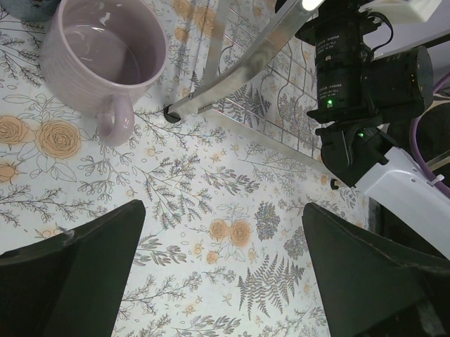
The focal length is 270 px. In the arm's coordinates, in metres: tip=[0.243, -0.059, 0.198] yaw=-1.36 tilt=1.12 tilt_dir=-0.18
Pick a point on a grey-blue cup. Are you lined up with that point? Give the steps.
Grey-blue cup: pixel (35, 10)
Spot straight below the gripper: (114, 204)
Offset right in the image ≈ -0.085 m
Offset up in the image ≈ 0.177 m
Image right, in the arm's axes = (cos(yaw), sin(yaw)) = (cos(-1.36), sin(-1.36)) = (0.209, -0.978)
Image up, in the arm's axes = (-sin(yaw), cos(yaw)) = (0.978, 0.209)
Move = offset right · image right + offset up · image up = -0.085 · (0.209, -0.978) + 0.177 · (0.978, 0.209) = (0.155, 0.120) m
Goal = tip + move = (0.243, -0.059) + (0.155, 0.120) = (0.398, 0.061) m
Distance to move = √(0.155² + 0.120²) = 0.196 m
Lined up (within 0.02 m)? 0.196 ≥ 0.02, so no
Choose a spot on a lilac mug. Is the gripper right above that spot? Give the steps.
Lilac mug: pixel (103, 53)
Spot straight below the gripper: (114, 204)
Offset right in the image ≈ -0.022 m
Offset up in the image ≈ 0.164 m
Image right, in the arm's axes = (cos(yaw), sin(yaw)) = (cos(-1.36), sin(-1.36)) = (0.209, -0.978)
Image up, in the arm's axes = (-sin(yaw), cos(yaw)) = (0.978, 0.209)
Move = offset right · image right + offset up · image up = -0.022 · (0.209, -0.978) + 0.164 · (0.978, 0.209) = (0.156, 0.056) m
Goal = tip + move = (0.243, -0.059) + (0.156, 0.056) = (0.399, -0.003) m
Distance to move = √(0.156² + 0.056²) = 0.166 m
Lined up (within 0.02 m)? 0.166 ≥ 0.02, so no
